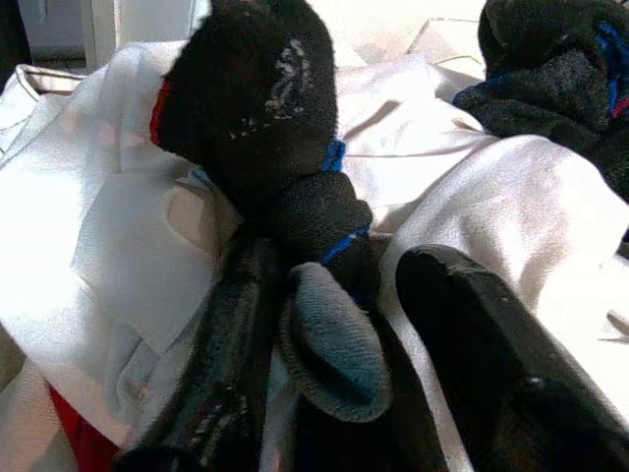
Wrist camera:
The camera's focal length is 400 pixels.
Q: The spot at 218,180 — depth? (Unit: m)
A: Roughly 0.100 metres
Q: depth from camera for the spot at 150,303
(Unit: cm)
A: Roughly 9.6 centimetres
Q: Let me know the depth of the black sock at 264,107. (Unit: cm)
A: Roughly 9.1 centimetres
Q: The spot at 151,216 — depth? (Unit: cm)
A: Roughly 10.1 centimetres
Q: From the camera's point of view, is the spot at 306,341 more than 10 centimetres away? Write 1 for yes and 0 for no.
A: 0
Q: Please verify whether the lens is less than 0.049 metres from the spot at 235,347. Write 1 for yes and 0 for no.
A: 0
